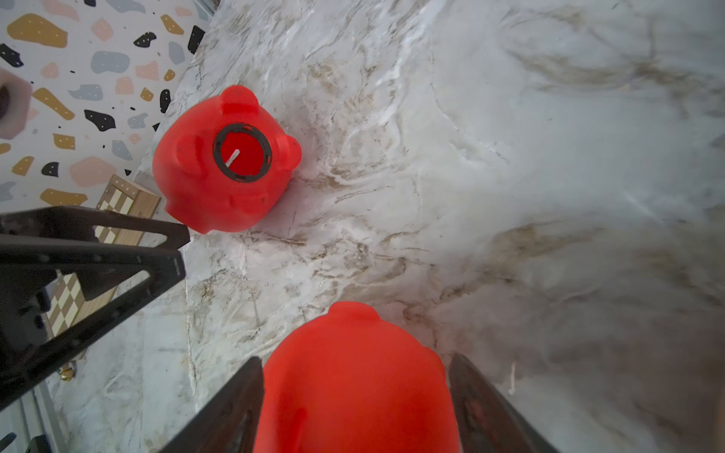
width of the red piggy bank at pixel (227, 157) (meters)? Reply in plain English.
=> The width across the red piggy bank at pixel (227, 157) works out to 0.112 m.
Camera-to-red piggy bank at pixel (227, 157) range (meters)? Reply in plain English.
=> The image puts the red piggy bank at pixel (227, 157) at a depth of 0.209 m.
